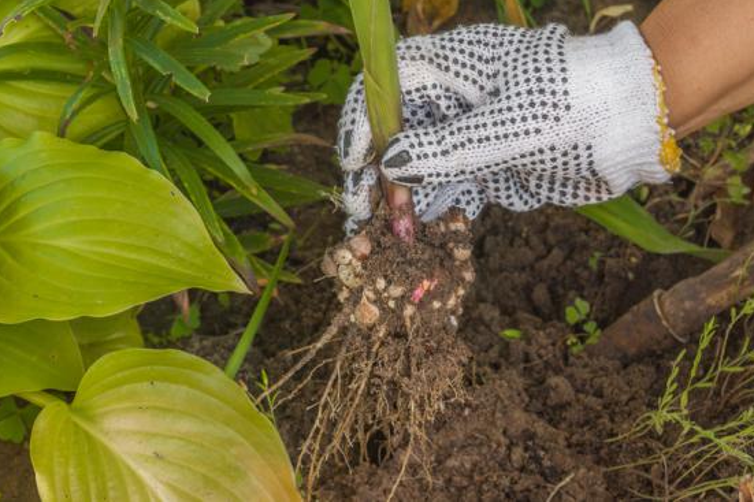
Input: Any idea how far the black polka dot glove @ (513, 121) is from the brown root @ (387, 348), in cm?
Output: Roughly 14.1 centimeters in a straight line.
Input: Check: the spot at (201, 389) nearer than 60 centimeters to camera?
Output: No.
Input: Tell me the distance between the camera and the black polka dot glove @ (513, 121). Give it in cm.
Output: Estimated at 76.2 centimeters.
Input: What's the camera depth reading for the large green hosta leaf @ (82, 231), in cm?
Output: The camera is 77.2 centimeters from the large green hosta leaf @ (82, 231).
Input: Give the depth of the brown root @ (387, 348) relative to the camera. Give it in cm.
Output: I'd estimate 78.5 centimeters.
Input: Depth to the green plant stem @ (257, 313), please. Give it in cm.
Output: I'd say 82.2 centimeters.
